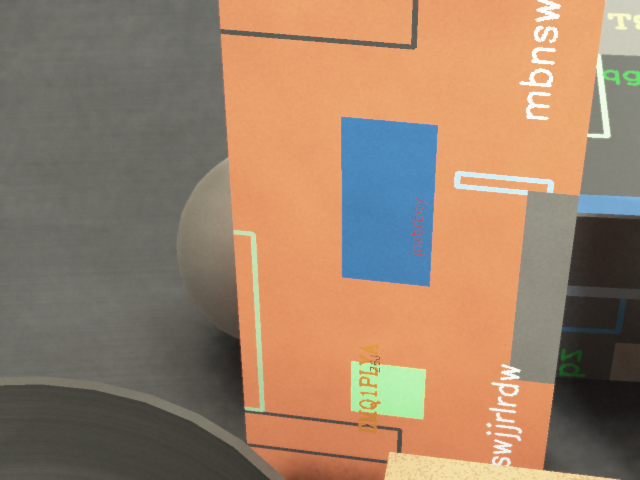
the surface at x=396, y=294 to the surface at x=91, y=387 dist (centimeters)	8.3
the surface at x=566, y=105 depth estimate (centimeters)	31.5
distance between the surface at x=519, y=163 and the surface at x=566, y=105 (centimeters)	2.0
